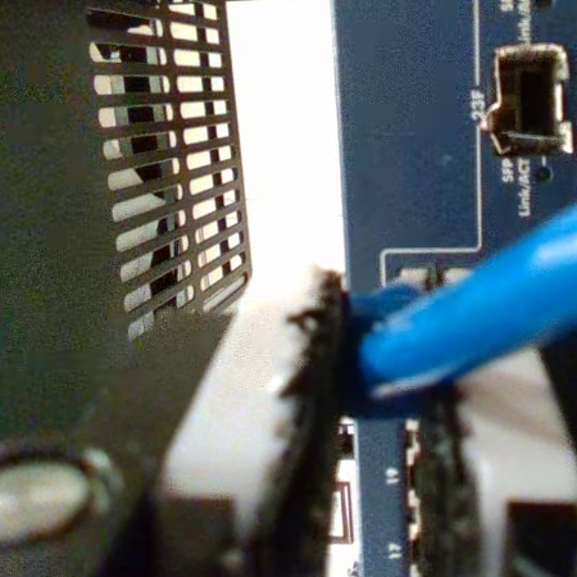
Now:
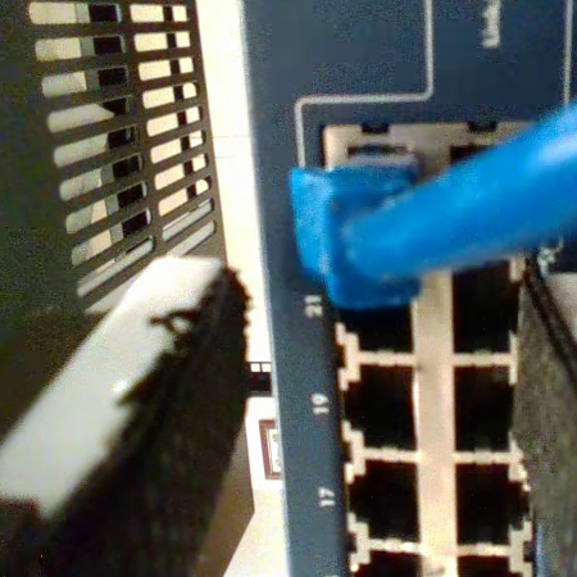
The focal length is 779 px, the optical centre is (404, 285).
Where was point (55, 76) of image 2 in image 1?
[119, 171]
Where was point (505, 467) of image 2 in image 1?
hidden
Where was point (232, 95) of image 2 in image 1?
[265, 178]
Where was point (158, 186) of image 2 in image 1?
[200, 264]
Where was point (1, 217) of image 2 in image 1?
[72, 299]
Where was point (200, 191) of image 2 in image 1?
[234, 267]
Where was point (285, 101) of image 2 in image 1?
[372, 252]
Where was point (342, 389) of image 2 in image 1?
[409, 464]
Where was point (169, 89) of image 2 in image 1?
[210, 176]
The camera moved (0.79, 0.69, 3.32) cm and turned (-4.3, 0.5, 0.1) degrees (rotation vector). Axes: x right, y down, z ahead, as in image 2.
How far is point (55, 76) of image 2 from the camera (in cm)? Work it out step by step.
In image 1: (119, 171)
Lens distortion: small
With the camera's turn undone = (119, 171) rotated by (4.3, -0.5, -0.1) degrees = (107, 111)
Shift in x = 107 - 55 = 52 px
Pixels from centre = 107 - 404 = -297 px
Depth = (focal length × move right - pixels from centre × move ahead) / shift = (779 × 0.79 - (-297) × 3.32) / 52 = (615.41 - (-986.04)) / 52 = 1601.45 / 52 = 30.8 cm
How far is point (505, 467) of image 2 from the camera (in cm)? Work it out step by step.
In image 1: hidden, so can't triangulate
Estimated depth ≈ 10.6 cm
